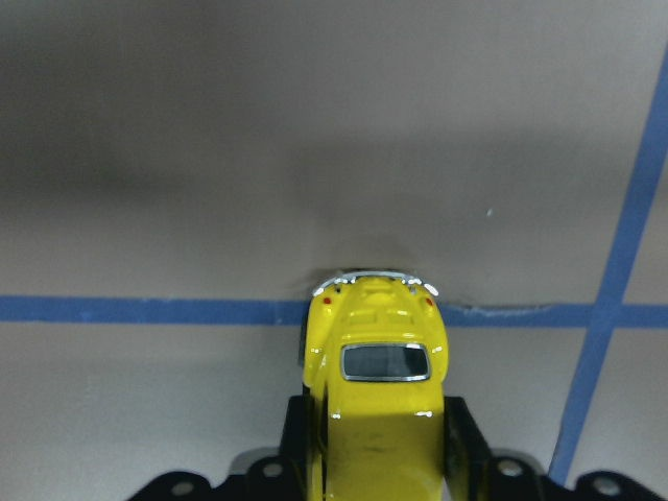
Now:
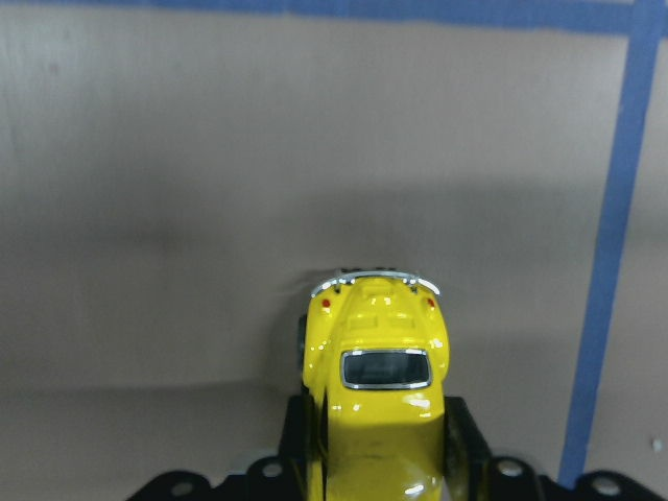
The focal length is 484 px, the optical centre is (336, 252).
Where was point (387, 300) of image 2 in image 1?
moved
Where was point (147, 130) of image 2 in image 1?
out of view
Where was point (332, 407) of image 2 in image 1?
moved
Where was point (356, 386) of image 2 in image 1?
moved
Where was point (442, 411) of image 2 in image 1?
moved
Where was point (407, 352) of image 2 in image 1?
moved
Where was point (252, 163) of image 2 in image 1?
out of view
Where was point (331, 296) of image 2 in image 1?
moved
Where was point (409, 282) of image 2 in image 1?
moved
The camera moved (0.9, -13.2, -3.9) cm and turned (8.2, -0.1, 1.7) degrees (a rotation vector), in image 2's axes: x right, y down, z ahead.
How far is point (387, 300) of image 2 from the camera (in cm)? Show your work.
In image 1: it moved, so can't triangulate
Depth ~ 15.3 cm
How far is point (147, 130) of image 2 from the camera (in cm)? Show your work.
In image 1: out of view, so can't triangulate
Depth ~ 15.4 cm
